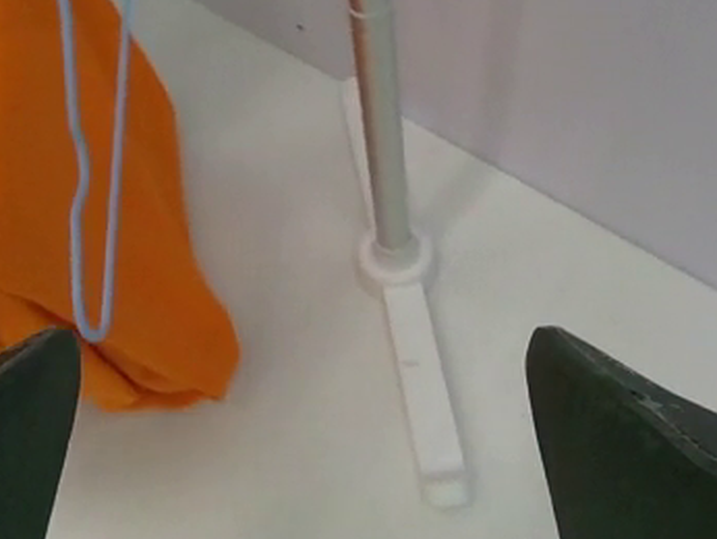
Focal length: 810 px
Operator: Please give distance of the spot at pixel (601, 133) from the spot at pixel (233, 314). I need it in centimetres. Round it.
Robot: The 3D distance between the spot at pixel (601, 133) and the spot at pixel (233, 314) comes to 30 centimetres.
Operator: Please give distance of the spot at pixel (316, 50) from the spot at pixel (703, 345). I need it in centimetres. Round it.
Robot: The 3D distance between the spot at pixel (316, 50) and the spot at pixel (703, 345) comes to 40 centimetres.
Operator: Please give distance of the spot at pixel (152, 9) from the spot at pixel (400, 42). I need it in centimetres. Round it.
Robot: The 3D distance between the spot at pixel (152, 9) and the spot at pixel (400, 42) comes to 28 centimetres.
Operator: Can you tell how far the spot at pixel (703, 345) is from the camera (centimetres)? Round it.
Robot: The estimated depth of the spot at pixel (703, 345) from the camera is 60 centimetres.
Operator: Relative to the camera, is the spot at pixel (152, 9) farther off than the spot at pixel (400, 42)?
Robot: yes
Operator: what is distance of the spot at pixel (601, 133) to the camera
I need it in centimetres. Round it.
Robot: The spot at pixel (601, 133) is at a depth of 59 centimetres.
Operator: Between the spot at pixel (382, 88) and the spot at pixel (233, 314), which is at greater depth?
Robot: In terms of distance to the camera, between the spot at pixel (382, 88) and the spot at pixel (233, 314) the larger belongs to the spot at pixel (233, 314).
